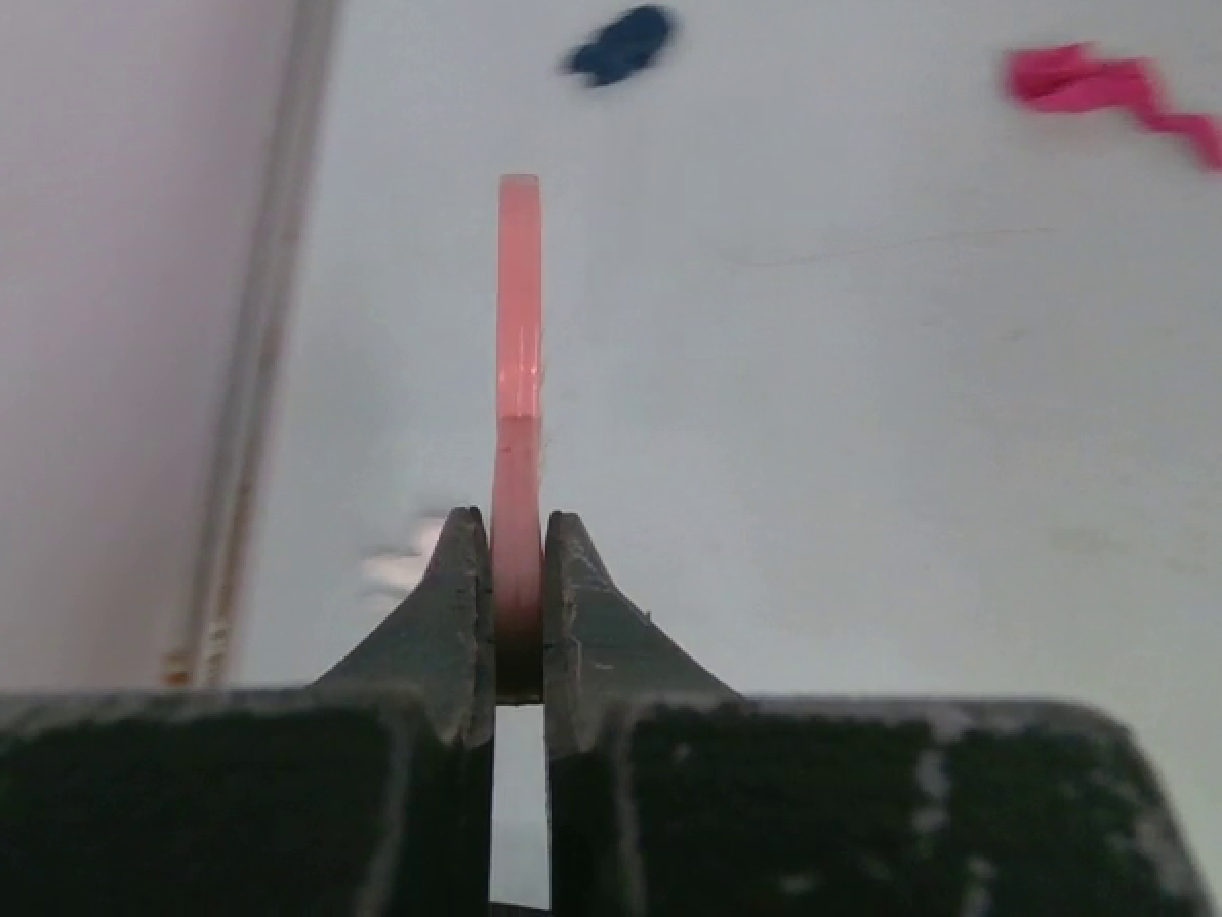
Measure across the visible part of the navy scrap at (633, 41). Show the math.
Actual size ~ 5.5 cm
Endpoints: (583, 75), (670, 17)
Size in pixels = sqrt((670 - 583)**2 + (75 - 17)**2) = 105 px
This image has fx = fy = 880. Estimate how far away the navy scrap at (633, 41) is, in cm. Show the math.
Depth = focal length * actual size / size in pixels = 880 * 5.5 / 105 = 46.1 cm
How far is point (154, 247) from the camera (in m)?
0.52
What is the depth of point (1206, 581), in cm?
34.0
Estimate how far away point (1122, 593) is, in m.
0.35
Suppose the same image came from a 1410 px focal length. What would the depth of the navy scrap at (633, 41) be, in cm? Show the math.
Depth = focal length * actual size / size in pixels = 1410 * 5.5 / 105 = 73.9 cm
